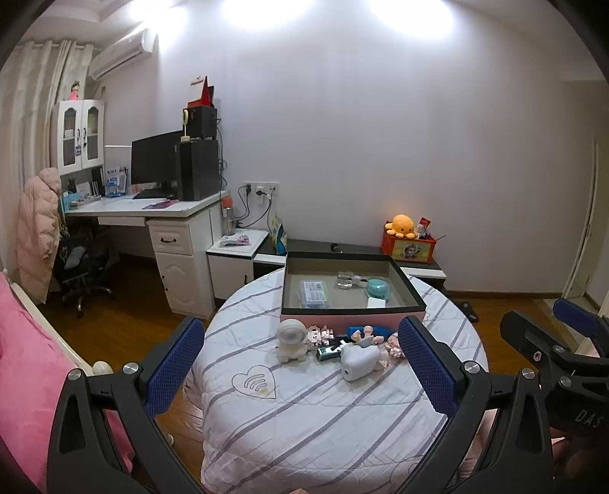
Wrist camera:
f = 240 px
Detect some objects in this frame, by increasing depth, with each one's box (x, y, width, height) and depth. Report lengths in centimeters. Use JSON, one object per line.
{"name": "white astronaut figurine", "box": [276, 319, 32, 44], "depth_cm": 34.5}
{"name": "pink black open box", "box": [280, 252, 146, 82], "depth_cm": 39.1}
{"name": "clear plastic case", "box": [299, 280, 31, 29], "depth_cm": 46.8}
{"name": "teal round container", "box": [366, 279, 24, 22], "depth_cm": 50.4}
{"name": "orange octopus plush toy", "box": [385, 215, 31, 24], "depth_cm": 130.9}
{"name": "red storage box", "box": [381, 230, 55, 33], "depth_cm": 134.6}
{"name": "black computer monitor", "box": [131, 130, 52, 67], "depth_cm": 136.3}
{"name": "small doll figurine", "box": [416, 217, 15, 22], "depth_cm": 141.5}

